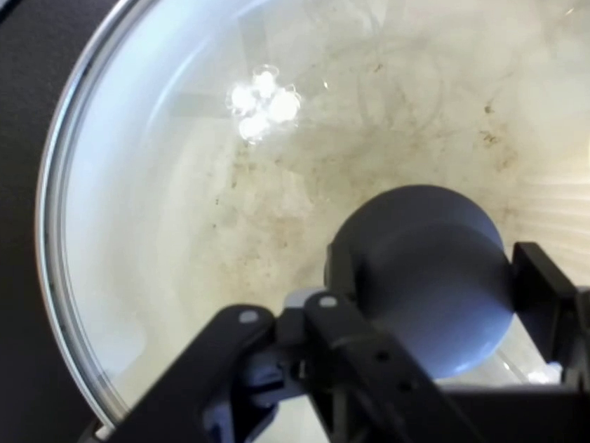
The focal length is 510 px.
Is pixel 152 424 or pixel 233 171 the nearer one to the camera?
pixel 152 424

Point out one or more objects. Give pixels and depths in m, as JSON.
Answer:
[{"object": "lid", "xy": [339, 162], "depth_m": 0.260}]

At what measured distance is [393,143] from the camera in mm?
258

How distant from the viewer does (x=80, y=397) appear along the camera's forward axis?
0.937 ft

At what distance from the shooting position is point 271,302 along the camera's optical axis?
0.27 meters

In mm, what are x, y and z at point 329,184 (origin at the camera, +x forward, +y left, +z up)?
(262, -18, 19)

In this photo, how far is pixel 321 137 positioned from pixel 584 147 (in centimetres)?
12.9

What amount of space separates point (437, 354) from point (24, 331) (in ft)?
0.72

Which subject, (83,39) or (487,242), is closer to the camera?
(487,242)

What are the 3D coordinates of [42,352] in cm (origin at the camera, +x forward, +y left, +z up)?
(27.9, 13.0, -6.8)

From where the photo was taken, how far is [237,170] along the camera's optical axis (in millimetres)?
258

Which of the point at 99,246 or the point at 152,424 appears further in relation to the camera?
the point at 99,246

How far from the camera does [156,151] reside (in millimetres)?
244

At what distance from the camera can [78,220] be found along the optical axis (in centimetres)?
20.0

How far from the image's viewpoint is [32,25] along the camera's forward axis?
0.799ft

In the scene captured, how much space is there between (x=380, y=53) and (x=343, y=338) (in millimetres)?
181

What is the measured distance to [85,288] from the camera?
0.20 meters

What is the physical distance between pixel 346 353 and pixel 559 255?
20.8 cm
